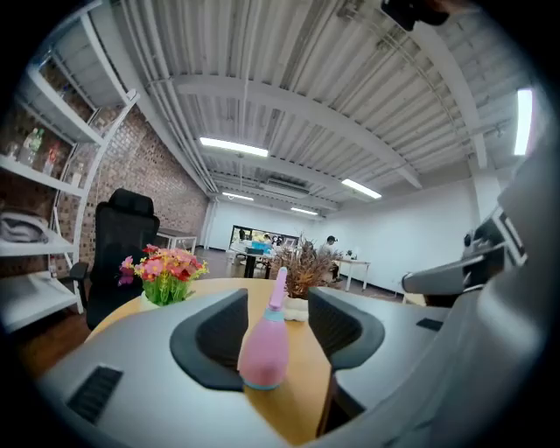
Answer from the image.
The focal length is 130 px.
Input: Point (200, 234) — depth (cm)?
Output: 563
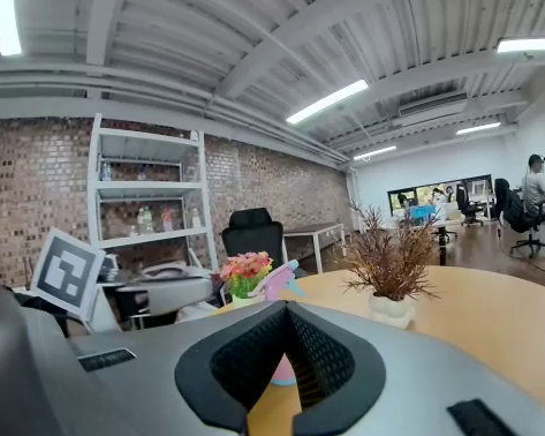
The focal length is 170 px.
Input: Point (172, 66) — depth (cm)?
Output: 174
